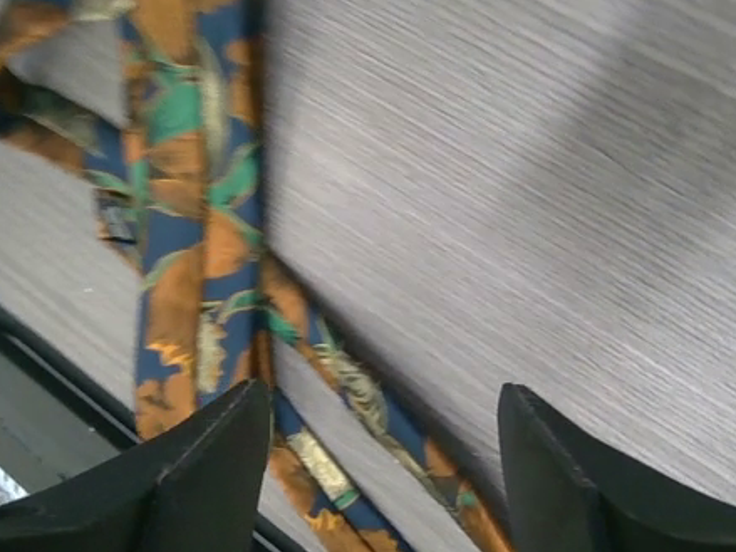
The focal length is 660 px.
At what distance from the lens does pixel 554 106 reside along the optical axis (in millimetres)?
211

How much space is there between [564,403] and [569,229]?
2.67 inches

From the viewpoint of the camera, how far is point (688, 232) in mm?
203

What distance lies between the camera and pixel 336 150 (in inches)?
10.06

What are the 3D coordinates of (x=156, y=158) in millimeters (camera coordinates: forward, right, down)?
(267, -84, -46)

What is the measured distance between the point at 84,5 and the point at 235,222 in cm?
10.4

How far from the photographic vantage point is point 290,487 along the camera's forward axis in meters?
0.314

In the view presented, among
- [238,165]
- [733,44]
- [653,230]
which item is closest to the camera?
[733,44]

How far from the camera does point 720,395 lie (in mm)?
213

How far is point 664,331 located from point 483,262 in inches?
2.62

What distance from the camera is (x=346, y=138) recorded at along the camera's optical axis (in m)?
0.252

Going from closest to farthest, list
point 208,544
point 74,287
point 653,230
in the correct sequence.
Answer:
point 208,544 → point 653,230 → point 74,287

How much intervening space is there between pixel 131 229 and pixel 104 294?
5.9 cm

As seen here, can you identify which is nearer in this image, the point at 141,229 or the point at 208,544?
the point at 208,544

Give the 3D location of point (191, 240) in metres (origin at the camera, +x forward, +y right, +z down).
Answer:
(0.280, -0.074, -0.014)

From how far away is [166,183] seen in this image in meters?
0.271

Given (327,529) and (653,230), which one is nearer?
(653,230)

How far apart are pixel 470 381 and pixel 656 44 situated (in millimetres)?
136

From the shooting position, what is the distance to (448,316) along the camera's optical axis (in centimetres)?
25.5

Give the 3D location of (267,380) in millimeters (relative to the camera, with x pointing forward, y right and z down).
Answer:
(304, -46, 48)

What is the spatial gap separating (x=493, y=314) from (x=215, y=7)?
14.5 cm

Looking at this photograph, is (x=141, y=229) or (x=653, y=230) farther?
(x=141, y=229)

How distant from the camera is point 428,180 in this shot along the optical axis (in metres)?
0.241
